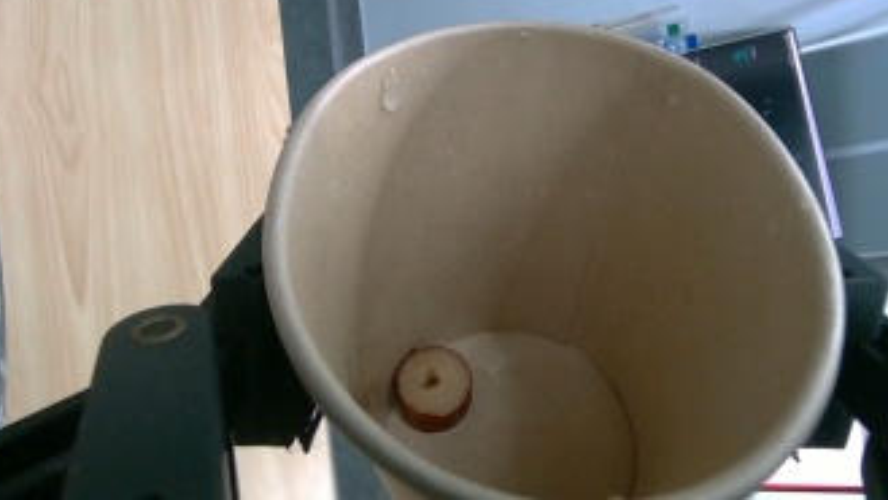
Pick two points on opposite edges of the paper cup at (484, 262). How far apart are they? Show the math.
Real span ≈ 6.9 cm
Edges: (265, 262), (838, 262)
Apparent span = 838 - 265 = 573 px
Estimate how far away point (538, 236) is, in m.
0.132
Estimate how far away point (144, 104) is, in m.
0.358
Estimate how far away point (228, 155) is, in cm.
41.5
